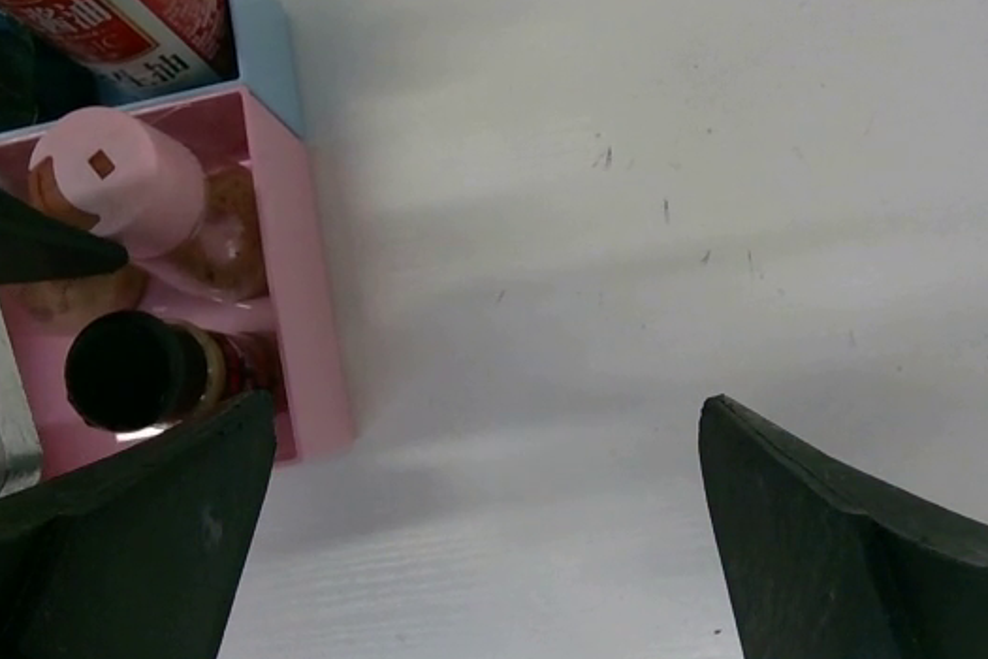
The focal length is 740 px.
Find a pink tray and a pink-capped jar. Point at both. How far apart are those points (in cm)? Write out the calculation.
Pink tray: pixel (228, 125), depth ~ 31.5 cm
Pink-capped jar: pixel (111, 176), depth ~ 24.7 cm
Difference across the image ~ 3.7 cm
Depth difference = 31.5 - 24.7 = 6.8 cm
Distance = sqrt(difference across the image**2 + depth difference**2) = sqrt(3.7**2 + 6.8**2) = 7.7 cm
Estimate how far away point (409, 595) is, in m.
0.336
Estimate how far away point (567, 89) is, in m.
0.354
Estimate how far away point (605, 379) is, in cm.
33.9
